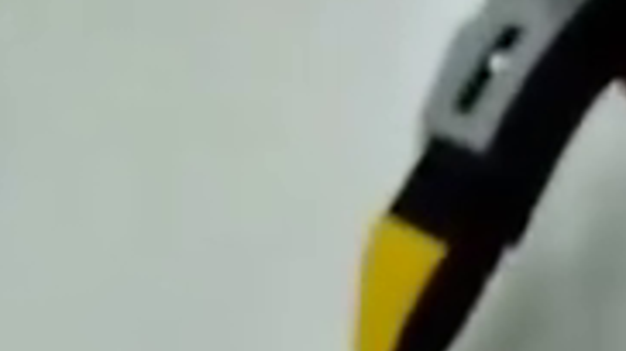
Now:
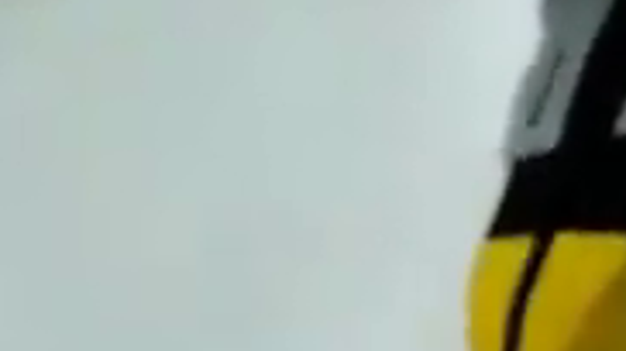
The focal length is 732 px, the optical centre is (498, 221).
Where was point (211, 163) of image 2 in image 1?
[196, 157]
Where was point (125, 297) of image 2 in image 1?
[115, 288]
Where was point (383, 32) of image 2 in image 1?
[363, 33]
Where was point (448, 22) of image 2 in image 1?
[426, 26]
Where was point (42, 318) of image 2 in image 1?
[32, 306]
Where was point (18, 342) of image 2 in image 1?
[8, 329]
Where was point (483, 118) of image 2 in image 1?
hidden
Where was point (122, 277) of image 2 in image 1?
[110, 267]
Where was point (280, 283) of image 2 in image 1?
[267, 279]
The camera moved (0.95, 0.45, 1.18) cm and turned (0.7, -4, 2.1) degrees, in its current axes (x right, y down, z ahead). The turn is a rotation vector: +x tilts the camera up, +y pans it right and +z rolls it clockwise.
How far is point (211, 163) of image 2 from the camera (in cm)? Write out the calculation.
Match in image 1: (196, 157)
Lens distortion: too large to triangulate
Depth by eye ≈ 25.8 cm
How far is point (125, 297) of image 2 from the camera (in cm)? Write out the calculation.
Match in image 1: (115, 288)
Lens distortion: too large to triangulate
Depth by eye ≈ 20.5 cm
